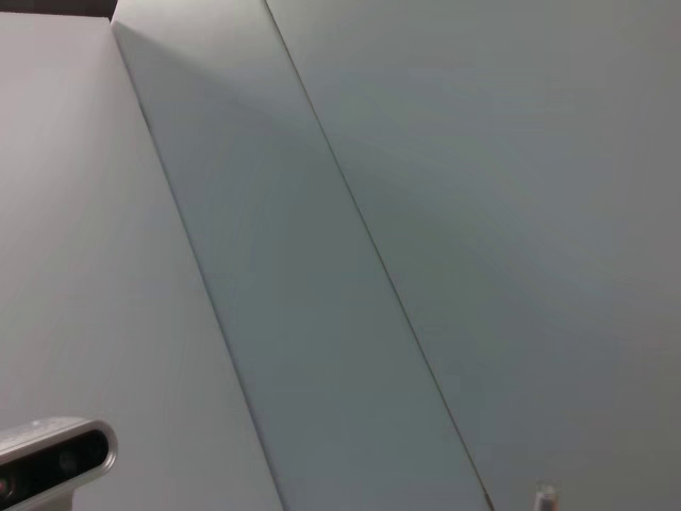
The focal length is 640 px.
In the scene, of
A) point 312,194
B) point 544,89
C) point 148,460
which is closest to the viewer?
point 544,89

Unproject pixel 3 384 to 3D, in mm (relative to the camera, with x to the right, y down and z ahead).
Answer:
(-422, 157, 798)

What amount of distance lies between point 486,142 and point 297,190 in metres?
0.286

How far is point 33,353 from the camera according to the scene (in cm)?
83.0

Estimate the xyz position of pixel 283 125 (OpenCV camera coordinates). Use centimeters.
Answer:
(-7.7, -15.8, 77.0)

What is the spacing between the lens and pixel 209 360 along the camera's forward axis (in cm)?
94.6

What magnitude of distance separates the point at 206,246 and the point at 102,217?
155mm

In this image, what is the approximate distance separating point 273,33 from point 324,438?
0.492 meters

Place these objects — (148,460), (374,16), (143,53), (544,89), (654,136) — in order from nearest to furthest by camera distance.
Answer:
(654,136) < (544,89) < (374,16) < (148,460) < (143,53)

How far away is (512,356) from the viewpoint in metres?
0.552

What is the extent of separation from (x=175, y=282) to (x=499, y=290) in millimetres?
572

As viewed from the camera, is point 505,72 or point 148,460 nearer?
point 505,72

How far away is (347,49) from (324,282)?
260 millimetres

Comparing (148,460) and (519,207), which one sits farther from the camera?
(148,460)

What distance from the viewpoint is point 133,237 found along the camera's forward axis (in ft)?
3.175

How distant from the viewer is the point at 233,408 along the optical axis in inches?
36.73

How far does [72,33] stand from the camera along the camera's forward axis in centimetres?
106.9

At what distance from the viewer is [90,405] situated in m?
0.839

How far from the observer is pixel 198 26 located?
2.930ft

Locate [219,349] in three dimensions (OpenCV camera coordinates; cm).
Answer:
(-19.0, 13.8, 96.0)

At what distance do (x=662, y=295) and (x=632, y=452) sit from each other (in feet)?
0.397

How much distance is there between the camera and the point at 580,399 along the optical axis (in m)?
0.505
